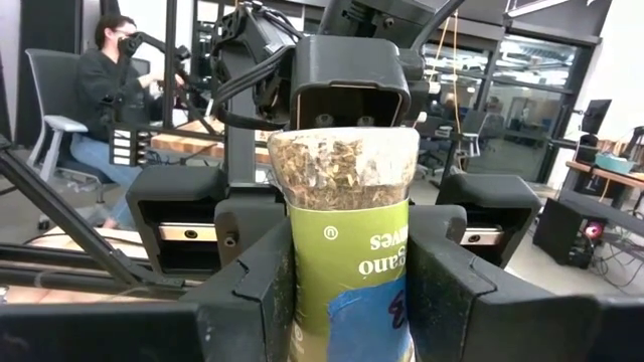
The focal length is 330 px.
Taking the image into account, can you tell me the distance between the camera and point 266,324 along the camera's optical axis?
0.063 m

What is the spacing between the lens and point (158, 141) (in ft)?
4.776

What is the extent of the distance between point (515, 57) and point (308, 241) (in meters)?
5.791

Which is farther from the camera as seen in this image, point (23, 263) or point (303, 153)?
point (23, 263)

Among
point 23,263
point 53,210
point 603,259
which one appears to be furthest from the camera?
point 603,259

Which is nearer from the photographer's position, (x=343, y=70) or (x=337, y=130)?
(x=337, y=130)

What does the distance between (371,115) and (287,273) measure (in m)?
0.084

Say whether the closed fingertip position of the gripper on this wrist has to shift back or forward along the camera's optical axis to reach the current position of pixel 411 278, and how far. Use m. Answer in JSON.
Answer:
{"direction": "back", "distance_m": 0.023}

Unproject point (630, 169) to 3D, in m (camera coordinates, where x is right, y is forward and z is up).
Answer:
(2.631, 2.747, 0.073)

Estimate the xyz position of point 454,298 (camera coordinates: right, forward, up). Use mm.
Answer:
(27, 66, -24)

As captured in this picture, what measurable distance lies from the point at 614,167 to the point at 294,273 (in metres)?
3.708

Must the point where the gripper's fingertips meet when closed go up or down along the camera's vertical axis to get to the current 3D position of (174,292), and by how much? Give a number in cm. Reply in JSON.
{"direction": "down", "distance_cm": 14.8}

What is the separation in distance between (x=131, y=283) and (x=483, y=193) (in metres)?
0.492

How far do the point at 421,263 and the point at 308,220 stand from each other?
30 mm

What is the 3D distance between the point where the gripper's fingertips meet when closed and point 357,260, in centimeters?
2.9

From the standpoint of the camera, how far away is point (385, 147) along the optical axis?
0.078m

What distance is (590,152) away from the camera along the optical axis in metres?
3.128

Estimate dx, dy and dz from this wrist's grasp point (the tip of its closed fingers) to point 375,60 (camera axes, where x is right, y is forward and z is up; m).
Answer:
(0.012, 0.024, 0.066)

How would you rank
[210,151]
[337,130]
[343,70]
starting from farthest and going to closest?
[210,151] → [343,70] → [337,130]

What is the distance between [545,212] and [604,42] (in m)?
3.073

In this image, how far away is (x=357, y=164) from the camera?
0.077 metres

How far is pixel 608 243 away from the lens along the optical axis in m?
2.854

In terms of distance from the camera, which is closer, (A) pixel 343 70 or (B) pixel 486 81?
(A) pixel 343 70

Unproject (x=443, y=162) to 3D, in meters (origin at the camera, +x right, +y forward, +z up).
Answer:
(1.745, 4.640, 0.224)

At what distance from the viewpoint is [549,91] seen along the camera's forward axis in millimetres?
4827

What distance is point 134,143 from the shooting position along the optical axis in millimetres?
1529

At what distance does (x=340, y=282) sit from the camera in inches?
3.22
